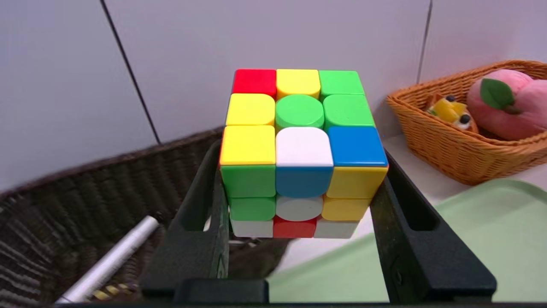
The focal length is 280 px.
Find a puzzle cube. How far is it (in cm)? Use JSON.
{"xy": [299, 145], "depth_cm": 9.4}
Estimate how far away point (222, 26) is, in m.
0.311
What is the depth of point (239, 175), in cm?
9.3
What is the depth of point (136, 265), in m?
0.312
